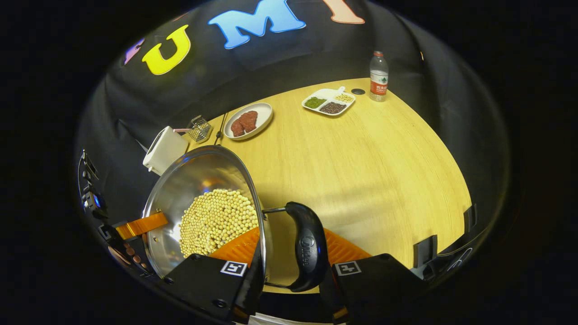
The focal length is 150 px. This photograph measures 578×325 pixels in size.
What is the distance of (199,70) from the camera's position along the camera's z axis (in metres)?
0.423

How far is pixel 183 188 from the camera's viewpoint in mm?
209

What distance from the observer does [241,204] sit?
7.27 inches

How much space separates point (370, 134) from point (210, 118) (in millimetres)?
777

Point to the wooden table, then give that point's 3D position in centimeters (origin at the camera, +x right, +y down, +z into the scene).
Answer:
(361,158), at (16.3, -2.0, 29.9)

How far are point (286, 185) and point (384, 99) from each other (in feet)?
1.517

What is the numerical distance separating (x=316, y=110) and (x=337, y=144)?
16.3 cm

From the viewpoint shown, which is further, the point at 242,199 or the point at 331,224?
the point at 331,224

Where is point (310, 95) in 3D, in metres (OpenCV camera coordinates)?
(0.080, -0.303, 0.482)

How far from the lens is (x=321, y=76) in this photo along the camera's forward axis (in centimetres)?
53.3

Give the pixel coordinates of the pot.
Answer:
[194,180]

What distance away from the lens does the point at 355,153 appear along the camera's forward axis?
31.2 cm

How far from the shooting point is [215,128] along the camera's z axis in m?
0.598

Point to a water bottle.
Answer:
(378,76)

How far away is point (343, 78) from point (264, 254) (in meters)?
0.757

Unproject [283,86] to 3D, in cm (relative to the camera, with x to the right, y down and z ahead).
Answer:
(-3.0, -42.0, 58.2)

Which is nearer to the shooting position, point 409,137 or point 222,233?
point 222,233

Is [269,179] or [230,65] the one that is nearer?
[269,179]

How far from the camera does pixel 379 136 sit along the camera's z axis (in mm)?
314

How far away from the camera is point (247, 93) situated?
595mm
